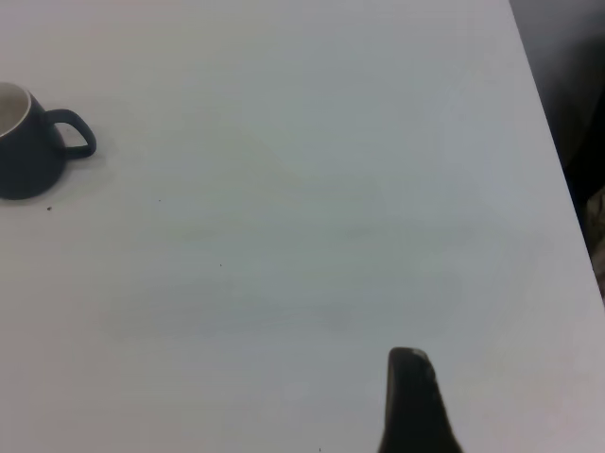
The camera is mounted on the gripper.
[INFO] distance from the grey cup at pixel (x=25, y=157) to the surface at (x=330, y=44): 0.36 m
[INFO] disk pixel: disk not visible
